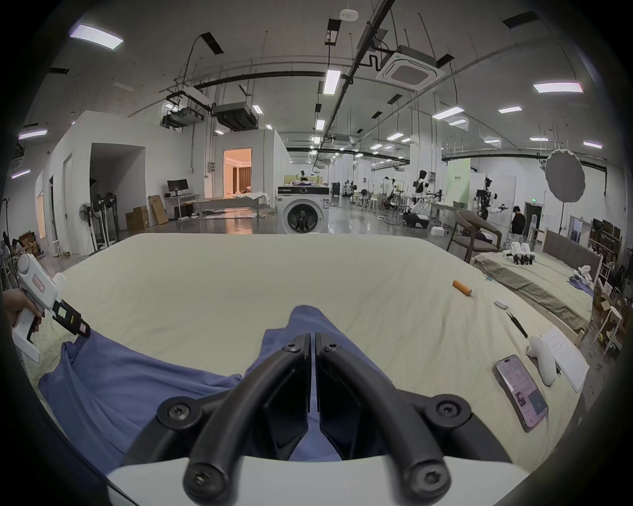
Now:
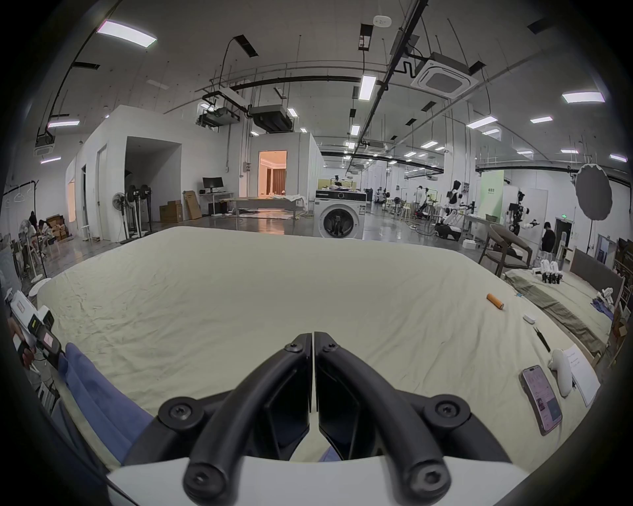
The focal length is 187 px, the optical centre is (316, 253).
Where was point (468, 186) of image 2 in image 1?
[435, 175]
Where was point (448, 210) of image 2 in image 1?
[415, 199]
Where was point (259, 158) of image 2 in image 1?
[224, 158]
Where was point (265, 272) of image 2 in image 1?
[217, 275]
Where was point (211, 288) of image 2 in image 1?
[164, 296]
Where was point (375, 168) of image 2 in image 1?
[342, 162]
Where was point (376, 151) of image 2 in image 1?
[342, 144]
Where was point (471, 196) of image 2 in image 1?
[438, 184]
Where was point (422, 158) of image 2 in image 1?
[388, 150]
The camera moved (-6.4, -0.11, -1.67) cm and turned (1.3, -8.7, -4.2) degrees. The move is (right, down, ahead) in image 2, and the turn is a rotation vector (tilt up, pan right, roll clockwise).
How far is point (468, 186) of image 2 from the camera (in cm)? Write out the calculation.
In image 1: (435, 175)
Lens distortion: too large to triangulate
Depth by eye ≈ 511.8 cm
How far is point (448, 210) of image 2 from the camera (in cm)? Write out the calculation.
In image 1: (415, 199)
Lens distortion: too large to triangulate
Depth by eye ≈ 409.0 cm
